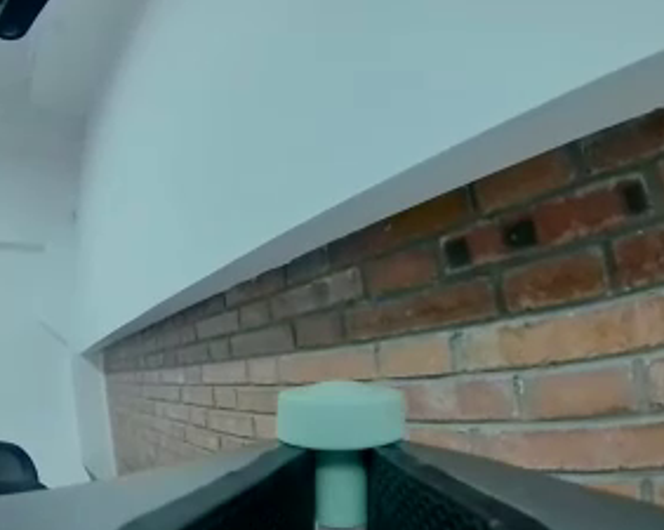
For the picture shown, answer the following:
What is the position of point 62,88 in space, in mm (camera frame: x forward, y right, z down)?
(1962, -1850, -1209)

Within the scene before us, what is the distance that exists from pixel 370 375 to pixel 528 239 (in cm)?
27.9

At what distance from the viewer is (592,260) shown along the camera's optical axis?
295 mm

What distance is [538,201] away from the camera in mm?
335

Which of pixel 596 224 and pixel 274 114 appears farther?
pixel 274 114

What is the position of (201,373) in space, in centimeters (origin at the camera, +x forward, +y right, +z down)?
(88.5, -34.5, 28.4)

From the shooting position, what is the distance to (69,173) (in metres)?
2.217

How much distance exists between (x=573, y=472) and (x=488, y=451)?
0.096 m

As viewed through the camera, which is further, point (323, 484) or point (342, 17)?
point (342, 17)

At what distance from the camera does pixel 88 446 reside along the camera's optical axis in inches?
70.57

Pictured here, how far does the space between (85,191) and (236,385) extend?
1.799m

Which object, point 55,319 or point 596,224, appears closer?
point 596,224

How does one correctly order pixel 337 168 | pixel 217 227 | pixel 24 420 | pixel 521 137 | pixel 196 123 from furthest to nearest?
pixel 24 420 > pixel 196 123 > pixel 217 227 > pixel 337 168 > pixel 521 137

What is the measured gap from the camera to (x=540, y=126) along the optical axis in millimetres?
239

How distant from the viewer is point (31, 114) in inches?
81.81

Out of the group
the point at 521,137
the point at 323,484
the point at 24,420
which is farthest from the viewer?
the point at 24,420

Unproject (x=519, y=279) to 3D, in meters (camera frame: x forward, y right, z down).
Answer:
(0.347, 0.197, 0.015)

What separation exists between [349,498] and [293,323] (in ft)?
1.712

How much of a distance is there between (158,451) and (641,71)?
1.550 meters

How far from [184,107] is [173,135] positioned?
70 mm

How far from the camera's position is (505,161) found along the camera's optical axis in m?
0.301

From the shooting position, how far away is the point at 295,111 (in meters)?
0.403

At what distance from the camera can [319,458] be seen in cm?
9.9
